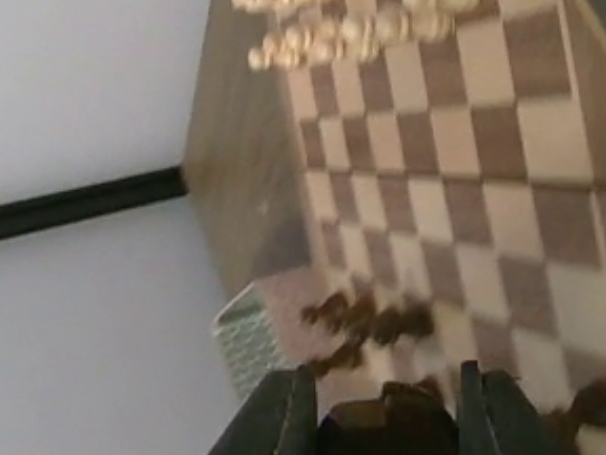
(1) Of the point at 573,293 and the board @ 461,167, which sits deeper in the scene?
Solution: the board @ 461,167
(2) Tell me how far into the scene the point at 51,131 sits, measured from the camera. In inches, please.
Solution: 32.1 inches
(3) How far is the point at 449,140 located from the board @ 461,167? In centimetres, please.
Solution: 1.3 centimetres
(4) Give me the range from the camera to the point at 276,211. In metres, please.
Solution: 0.645 metres
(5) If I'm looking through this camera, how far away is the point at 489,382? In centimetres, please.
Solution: 8.9 centimetres
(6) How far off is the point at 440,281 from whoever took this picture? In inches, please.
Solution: 14.5 inches
